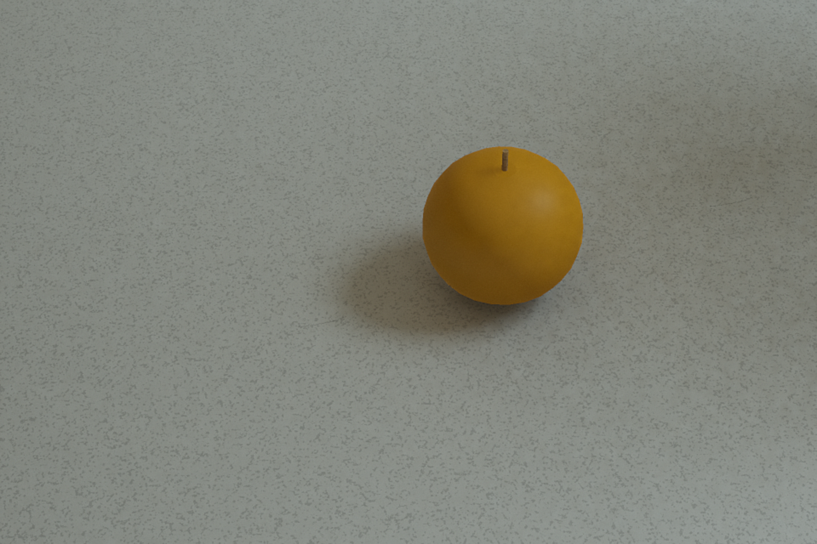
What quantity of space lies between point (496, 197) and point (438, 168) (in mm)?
112

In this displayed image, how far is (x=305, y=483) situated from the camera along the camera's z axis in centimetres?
59.0

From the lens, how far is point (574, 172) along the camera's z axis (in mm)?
722

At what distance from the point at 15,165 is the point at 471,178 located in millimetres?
244

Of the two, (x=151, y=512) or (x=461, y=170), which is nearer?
(x=151, y=512)

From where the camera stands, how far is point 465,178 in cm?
62.6

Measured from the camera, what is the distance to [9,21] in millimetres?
818

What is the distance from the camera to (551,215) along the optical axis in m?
0.619

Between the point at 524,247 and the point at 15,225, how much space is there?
9.74 inches

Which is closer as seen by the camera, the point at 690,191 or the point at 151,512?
the point at 151,512

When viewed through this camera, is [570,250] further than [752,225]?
No

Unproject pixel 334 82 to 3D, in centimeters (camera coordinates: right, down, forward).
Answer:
(-3.9, -9.8, 77.5)

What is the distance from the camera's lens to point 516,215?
24.18 inches

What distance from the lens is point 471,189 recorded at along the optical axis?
0.621 metres

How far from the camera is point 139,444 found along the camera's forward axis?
1.988 ft

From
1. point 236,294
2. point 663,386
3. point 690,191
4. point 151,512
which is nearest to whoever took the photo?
point 151,512

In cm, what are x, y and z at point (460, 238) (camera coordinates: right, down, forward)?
(2.2, -1.4, 62.0)

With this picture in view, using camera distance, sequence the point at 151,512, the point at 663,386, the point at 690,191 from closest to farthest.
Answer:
1. the point at 151,512
2. the point at 663,386
3. the point at 690,191

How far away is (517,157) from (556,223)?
0.113ft

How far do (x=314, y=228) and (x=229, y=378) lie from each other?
98mm

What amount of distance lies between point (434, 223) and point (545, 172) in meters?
0.051

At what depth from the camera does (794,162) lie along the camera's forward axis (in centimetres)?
72.4

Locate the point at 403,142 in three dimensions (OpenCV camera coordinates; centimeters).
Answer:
(-0.2, -6.4, 74.0)
